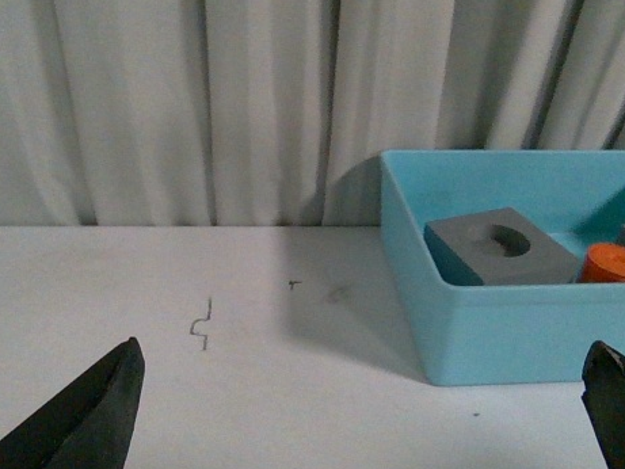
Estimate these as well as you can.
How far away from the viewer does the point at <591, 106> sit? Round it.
0.55 meters, roughly.

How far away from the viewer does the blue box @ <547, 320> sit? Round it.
0.38 meters, roughly.

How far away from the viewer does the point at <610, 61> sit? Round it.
0.53 meters, roughly.

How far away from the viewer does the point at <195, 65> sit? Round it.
0.51 meters, roughly.

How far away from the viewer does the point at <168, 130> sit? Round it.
0.54 meters, roughly.

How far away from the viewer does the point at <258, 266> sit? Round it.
0.55 meters, roughly.

